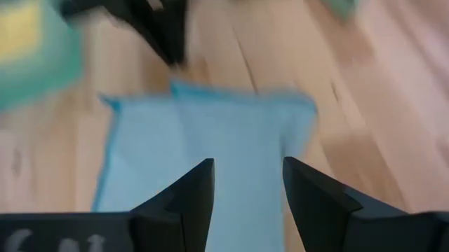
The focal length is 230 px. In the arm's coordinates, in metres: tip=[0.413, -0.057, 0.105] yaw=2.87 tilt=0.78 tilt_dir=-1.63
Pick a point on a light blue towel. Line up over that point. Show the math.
Light blue towel: at (243, 129)
Spot straight below the gripper: (261, 195)
Offset right in the picture: about -0.015 m
Offset up in the picture: about 0.064 m
Picture right, in the arm's axes = (cos(yaw), sin(yaw)) = (cos(2.87), sin(2.87)) = (-0.963, 0.268)
Picture up, in the arm's axes = (-sin(yaw), cos(yaw)) = (-0.268, -0.963)
Move = offset right * picture right + offset up * picture up = -0.015 * (-0.963, 0.268) + 0.064 * (-0.268, -0.963) = (-0.003, -0.066) m
New position = tip + move = (0.413, -0.057) + (-0.003, -0.066) = (0.410, -0.123) m
Length of the move = sqrt((-0.003)^2 + (-0.066)^2) = 0.066 m
Lined up before the move (within 0.02 m)? 0.066 >= 0.02, so no
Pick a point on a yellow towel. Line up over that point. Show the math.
Yellow towel: at (21, 31)
Spot straight below the gripper: (261, 195)
Offset right in the picture: about -0.359 m
Offset up in the picture: about 0.254 m
Picture right, in the arm's axes = (cos(yaw), sin(yaw)) = (cos(2.87), sin(2.87)) = (-0.963, 0.268)
Picture up, in the arm's axes = (-sin(yaw), cos(yaw)) = (-0.268, -0.963)
Move = offset right * picture right + offset up * picture up = -0.359 * (-0.963, 0.268) + 0.254 * (-0.268, -0.963) = (0.278, -0.341) m
New position = tip + move = (0.413, -0.057) + (0.278, -0.341) = (0.691, -0.398) m
Length of the move = sqrt(0.278^2 + (-0.341)^2) = 0.440 m
Lined up before the move (within 0.02 m)? 0.440 >= 0.02, so no
